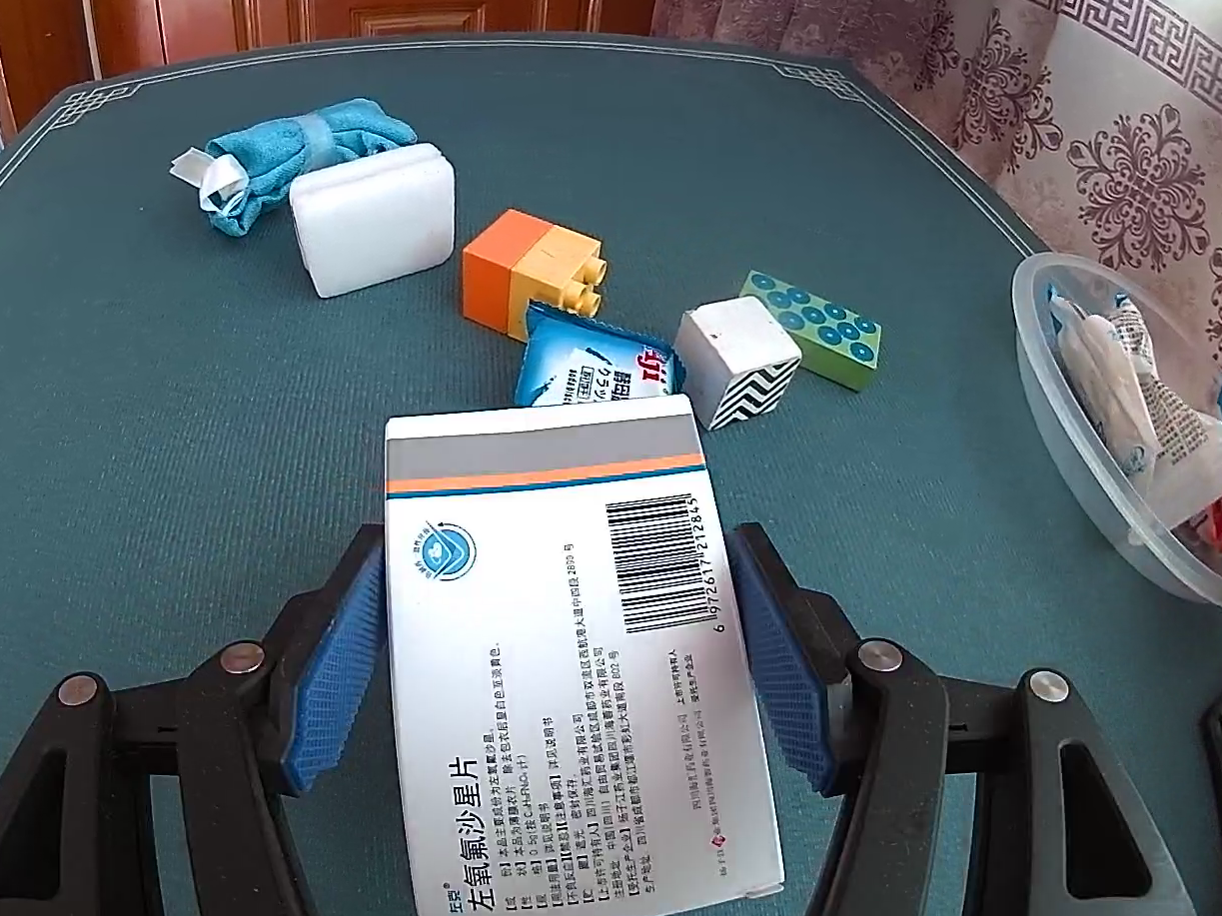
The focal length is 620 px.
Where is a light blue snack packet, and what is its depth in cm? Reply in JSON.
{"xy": [592, 365], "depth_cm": 18.8}
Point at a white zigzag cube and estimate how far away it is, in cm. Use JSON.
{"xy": [736, 360], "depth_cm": 18.4}
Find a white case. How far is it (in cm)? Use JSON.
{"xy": [372, 220], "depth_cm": 21.1}
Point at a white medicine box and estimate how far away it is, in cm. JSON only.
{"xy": [562, 649], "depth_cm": 9.7}
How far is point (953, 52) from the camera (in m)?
0.481
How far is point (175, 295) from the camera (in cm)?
22.1
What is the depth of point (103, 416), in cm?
17.7
